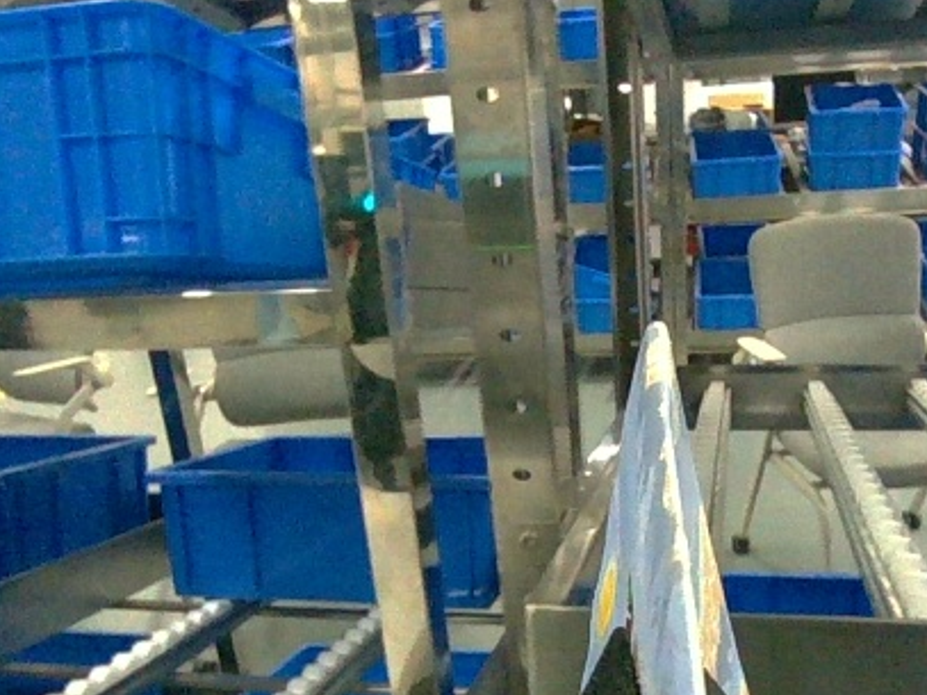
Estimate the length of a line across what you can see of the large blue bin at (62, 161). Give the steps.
Real size ≈ 17.8 cm
Endpoints: (53, 8), (71, 290)
Size in pixels = √((71 − 53)² + (290 − 8)²) = 283 px
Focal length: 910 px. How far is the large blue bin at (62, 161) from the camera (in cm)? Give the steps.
Distance = focal length × real size / size in pixels = 910 × 17.8 / 283 = 57.2 cm
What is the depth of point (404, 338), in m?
0.593
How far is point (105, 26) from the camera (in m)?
0.572
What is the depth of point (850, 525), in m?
0.796
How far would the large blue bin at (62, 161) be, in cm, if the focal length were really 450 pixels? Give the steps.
Distance = focal length × real size / size in pixels = 450 × 17.8 / 283 = 28.3 cm
